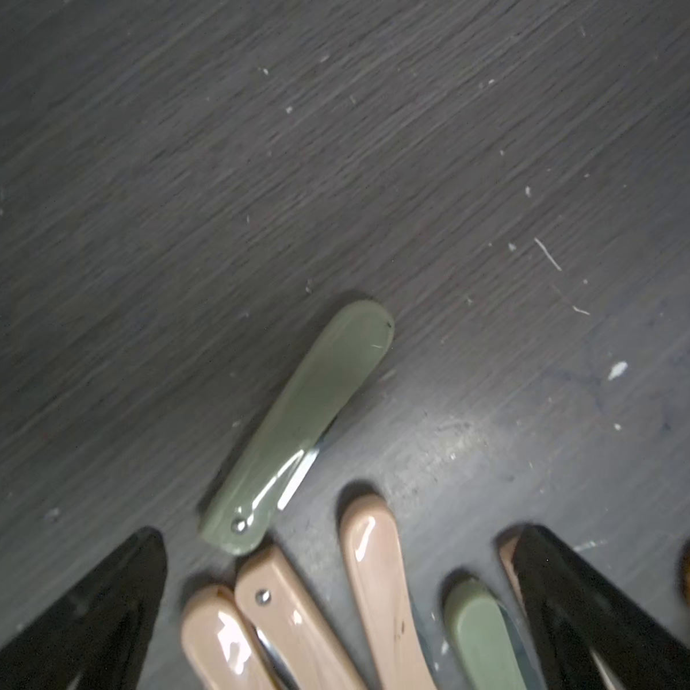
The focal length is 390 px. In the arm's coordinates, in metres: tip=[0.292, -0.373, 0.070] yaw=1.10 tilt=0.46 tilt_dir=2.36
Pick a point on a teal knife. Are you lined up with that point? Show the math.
Teal knife: pixel (352, 343)
Spot straight below the gripper: (312, 470)
Error right in the image ≈ 0.014 m
Error up in the image ≈ 0.045 m
Image right, in the arm's axes = (cos(yaw), sin(yaw)) = (cos(1.10), sin(1.10)) = (0.454, 0.891)
Image up, in the arm's axes = (-sin(yaw), cos(yaw)) = (-0.891, 0.454)
Move = error right · image right + error up · image up = 0.014 · (0.454, 0.891) + 0.045 · (-0.891, 0.454) = (-0.034, 0.033) m
Target = tip + move = (0.292, -0.373) + (-0.034, 0.033) = (0.258, -0.340) m
Length of the move = √((-0.034)² + 0.033²) = 0.047 m
Lined up (within 0.02 m)? 0.047 ≥ 0.02, so no
